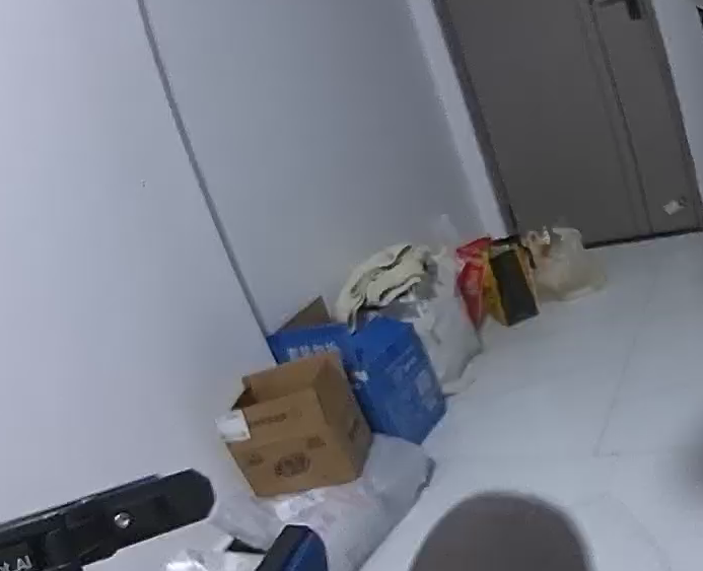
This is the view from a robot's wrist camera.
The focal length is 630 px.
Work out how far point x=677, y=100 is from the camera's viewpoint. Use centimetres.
about 204.9 centimetres
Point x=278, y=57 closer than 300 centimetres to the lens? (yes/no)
yes
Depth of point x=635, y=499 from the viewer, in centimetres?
about 99.4 centimetres
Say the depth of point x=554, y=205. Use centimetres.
about 250.4 centimetres
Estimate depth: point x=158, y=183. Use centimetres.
about 134.4 centimetres
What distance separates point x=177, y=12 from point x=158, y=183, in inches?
about 18.1 inches
